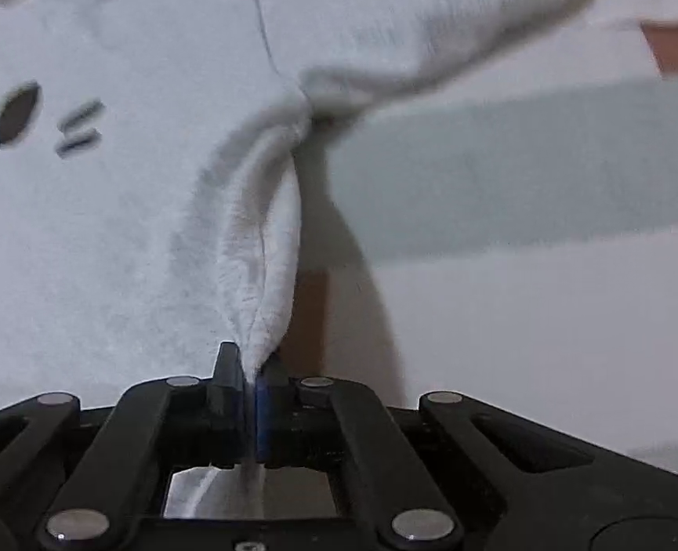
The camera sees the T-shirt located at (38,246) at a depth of 25.0 cm.
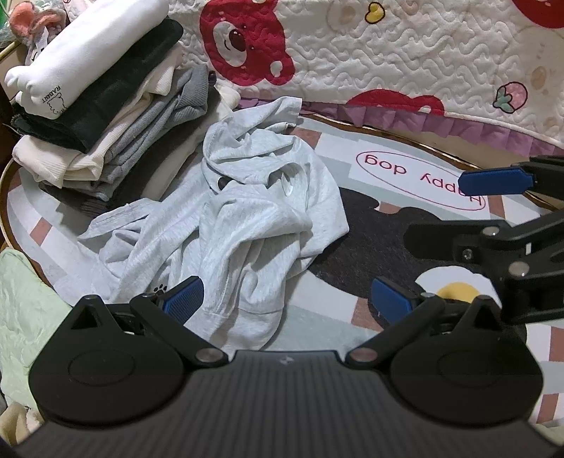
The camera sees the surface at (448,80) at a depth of 33.8 cm.
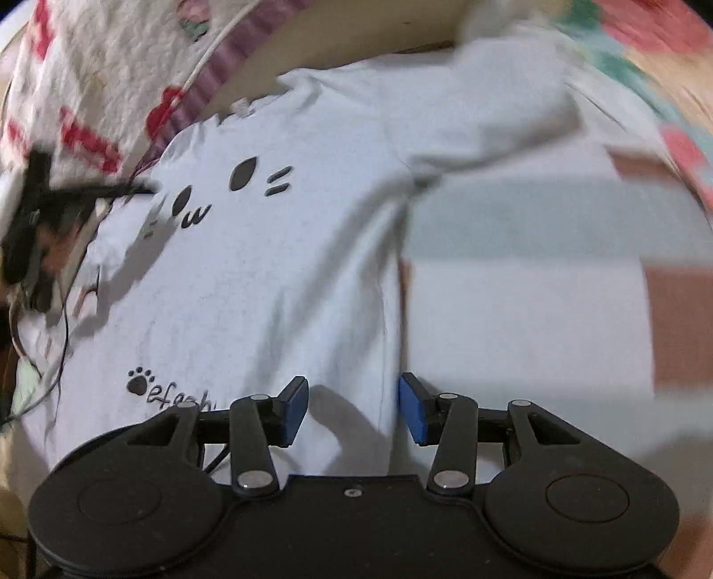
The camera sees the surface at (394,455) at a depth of 13.3 cm.
